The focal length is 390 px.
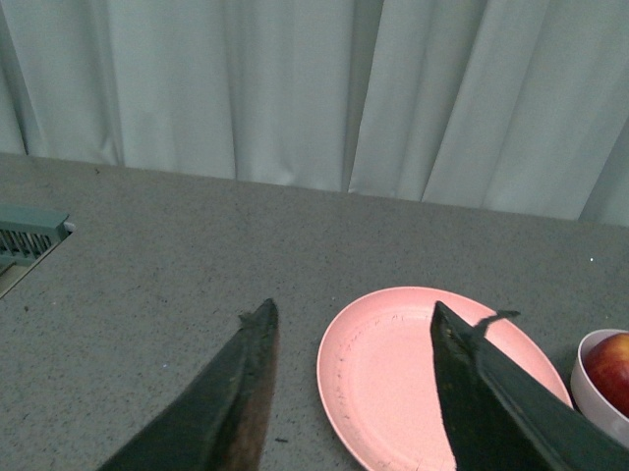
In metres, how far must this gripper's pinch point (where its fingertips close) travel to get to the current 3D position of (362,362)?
0.305

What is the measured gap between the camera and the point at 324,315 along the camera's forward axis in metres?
0.445

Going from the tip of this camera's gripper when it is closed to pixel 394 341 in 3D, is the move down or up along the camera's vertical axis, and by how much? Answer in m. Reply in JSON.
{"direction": "down", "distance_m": 0.087}

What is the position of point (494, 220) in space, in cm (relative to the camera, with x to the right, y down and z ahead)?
(29.6, -3.5, 63.9)

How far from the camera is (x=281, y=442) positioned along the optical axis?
0.327 meters

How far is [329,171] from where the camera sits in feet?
2.166

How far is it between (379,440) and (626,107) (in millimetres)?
572

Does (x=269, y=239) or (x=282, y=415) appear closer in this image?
(x=282, y=415)

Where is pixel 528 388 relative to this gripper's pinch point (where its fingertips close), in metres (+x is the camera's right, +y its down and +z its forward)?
(0.027, 0.007, -0.033)

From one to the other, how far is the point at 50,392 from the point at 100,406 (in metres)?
0.051

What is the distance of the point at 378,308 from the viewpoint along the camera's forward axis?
433 mm

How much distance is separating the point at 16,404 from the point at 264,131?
47.9 cm

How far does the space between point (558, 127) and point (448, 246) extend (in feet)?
0.791

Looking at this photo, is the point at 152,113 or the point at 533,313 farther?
the point at 152,113

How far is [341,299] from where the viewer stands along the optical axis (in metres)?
0.467

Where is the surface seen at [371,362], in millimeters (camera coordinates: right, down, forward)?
(57, 120, 388)

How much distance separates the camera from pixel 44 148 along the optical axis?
0.709 m

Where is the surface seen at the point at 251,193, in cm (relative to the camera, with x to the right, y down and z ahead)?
(-10.5, -8.0, 65.7)

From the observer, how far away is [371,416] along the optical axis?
343mm

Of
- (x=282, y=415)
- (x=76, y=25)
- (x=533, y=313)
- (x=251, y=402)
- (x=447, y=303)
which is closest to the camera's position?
(x=251, y=402)

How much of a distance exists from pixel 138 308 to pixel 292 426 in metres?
0.221

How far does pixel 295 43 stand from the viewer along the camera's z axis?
552 millimetres

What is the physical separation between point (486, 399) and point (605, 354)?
370 mm

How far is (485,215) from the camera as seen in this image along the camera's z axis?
0.651 metres

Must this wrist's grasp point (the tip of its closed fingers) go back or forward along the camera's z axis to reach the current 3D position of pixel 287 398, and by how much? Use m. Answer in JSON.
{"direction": "forward", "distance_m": 0.257}

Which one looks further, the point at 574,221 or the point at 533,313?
the point at 574,221

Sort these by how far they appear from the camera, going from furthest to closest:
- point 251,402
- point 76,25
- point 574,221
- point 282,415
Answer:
point 574,221, point 76,25, point 282,415, point 251,402
